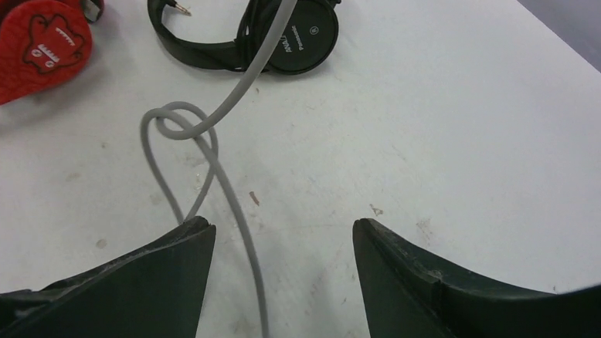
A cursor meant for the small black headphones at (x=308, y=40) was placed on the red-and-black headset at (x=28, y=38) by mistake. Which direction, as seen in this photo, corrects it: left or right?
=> right
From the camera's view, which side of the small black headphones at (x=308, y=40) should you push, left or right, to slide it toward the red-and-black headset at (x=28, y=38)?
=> right
